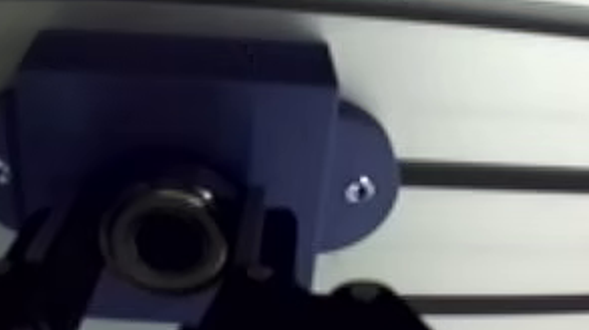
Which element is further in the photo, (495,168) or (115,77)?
(495,168)

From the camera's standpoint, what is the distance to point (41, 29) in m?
0.19

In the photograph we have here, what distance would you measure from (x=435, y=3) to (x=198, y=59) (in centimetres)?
6.4

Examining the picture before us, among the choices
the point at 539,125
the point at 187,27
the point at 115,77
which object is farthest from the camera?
the point at 539,125

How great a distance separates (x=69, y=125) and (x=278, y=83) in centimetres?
5.0

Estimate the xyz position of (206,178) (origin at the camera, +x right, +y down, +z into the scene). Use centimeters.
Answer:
(-2.0, 0.3, 17.6)

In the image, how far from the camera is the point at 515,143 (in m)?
0.21

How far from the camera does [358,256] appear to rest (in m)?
0.23

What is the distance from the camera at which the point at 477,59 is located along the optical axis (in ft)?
0.66

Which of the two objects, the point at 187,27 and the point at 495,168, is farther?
the point at 495,168

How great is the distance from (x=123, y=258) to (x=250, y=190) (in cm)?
3.4

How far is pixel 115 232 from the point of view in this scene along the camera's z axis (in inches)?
6.85

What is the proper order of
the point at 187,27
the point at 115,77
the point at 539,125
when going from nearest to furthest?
1. the point at 115,77
2. the point at 187,27
3. the point at 539,125

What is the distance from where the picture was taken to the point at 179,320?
20.3 cm

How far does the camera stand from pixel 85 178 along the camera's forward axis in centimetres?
18.2

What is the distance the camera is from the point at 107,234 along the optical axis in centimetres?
17.4

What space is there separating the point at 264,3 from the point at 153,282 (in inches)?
2.93

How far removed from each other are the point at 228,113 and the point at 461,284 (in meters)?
0.10

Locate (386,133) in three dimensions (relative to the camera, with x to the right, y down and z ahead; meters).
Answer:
(0.025, -0.008, 0.205)

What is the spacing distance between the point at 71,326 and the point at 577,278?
16.8 centimetres

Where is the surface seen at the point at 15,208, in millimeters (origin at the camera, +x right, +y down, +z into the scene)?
(-77, 12, 202)

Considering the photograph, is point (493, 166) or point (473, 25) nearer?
point (473, 25)

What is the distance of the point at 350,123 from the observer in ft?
0.65
